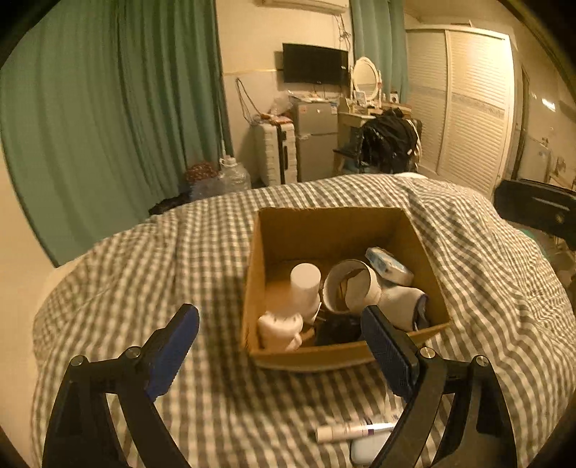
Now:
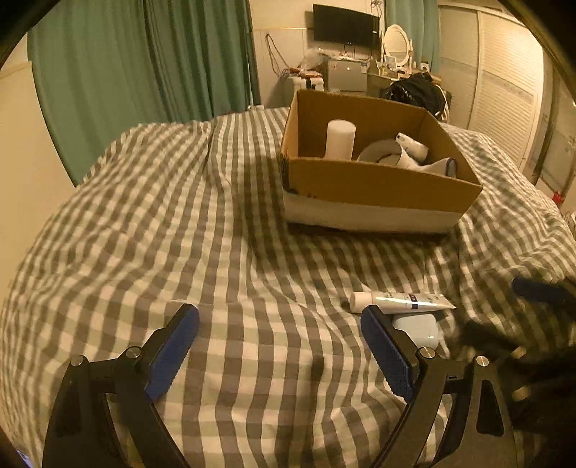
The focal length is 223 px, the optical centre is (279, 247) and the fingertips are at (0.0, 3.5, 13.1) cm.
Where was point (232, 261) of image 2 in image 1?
[215, 420]
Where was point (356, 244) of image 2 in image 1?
[323, 376]
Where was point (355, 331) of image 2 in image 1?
[318, 458]
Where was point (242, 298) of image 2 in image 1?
[227, 451]
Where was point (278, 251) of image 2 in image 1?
[252, 393]
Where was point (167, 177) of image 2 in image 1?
[139, 325]
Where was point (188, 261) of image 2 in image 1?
[180, 427]
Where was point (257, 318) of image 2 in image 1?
out of view
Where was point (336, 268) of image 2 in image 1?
[303, 407]
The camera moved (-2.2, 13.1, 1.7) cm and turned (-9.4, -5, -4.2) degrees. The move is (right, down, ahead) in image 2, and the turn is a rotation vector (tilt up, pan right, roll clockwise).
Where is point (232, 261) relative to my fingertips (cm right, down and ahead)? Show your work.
Same point in image 1: (215, 420)
Lens distortion: too large to triangulate
Depth: about 18.8 cm
Right of the camera = (x - centre x) * depth / focal length = (232 - 279) * 18.8 / 223 = -4.0 cm
Down from the camera = (y - centre y) * depth / focal length = (261 - 247) * 18.8 / 223 = 1.2 cm
From the fingertips = (right, down, depth) - fingertips = (-4.0, 1.2, 18.8) - (0.0, 3.5, 13.1) = (-4.0, -2.3, 5.7) cm
Would the fingertips close on that exact spot? no
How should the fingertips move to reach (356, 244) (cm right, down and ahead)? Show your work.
Same point in image 1: (323, 376)
Lens distortion: too large to triangulate
Depth: about 24.4 cm
Right of the camera: about 8.9 cm
Down from the camera: about -0.3 cm
From the fingertips = (right, down, depth) - fingertips = (8.9, -0.3, 24.4) - (0.0, 3.5, 13.1) = (8.9, -3.8, 11.3) cm
Would the fingertips close on that exact spot? no
